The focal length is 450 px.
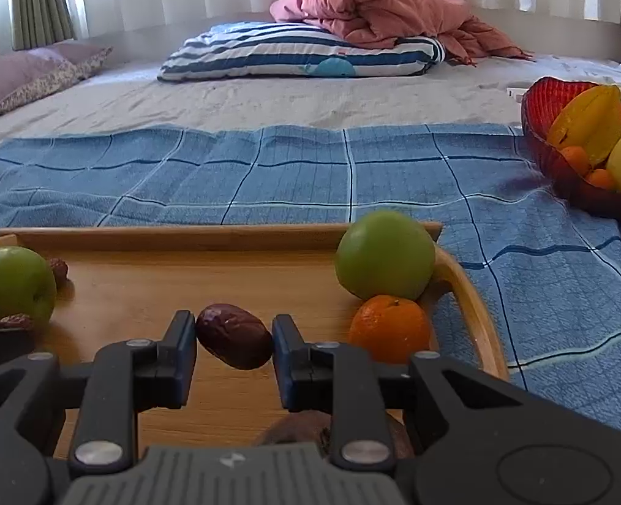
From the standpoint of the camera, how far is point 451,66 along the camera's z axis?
1.069 metres

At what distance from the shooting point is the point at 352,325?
0.763ft

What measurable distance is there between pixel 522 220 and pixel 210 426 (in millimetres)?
292

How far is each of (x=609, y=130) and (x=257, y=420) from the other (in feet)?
1.438

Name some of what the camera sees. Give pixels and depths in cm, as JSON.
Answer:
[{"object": "tangerine", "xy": [390, 328], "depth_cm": 22.1}, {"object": "star fruit", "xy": [592, 125], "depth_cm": 40.3}, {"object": "red fruit bowl", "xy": [540, 110], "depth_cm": 45.2}, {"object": "blue checked blanket", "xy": [179, 171], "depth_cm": 47.5}]

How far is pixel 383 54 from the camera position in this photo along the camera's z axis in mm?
955

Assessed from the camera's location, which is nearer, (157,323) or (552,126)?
(157,323)

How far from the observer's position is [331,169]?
0.477m

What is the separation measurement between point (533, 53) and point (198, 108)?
1186 mm

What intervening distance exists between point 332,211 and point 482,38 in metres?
1.175

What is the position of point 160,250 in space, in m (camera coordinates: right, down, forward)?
(-0.114, -0.001, 0.337)

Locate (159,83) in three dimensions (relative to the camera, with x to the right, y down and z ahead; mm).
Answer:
(-383, -436, 1079)

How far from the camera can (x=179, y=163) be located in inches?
19.54

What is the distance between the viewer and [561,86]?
1.529ft

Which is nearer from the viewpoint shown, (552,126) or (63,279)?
(63,279)

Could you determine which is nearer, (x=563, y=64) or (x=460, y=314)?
(x=460, y=314)

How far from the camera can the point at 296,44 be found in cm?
99.8

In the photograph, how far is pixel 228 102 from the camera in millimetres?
819
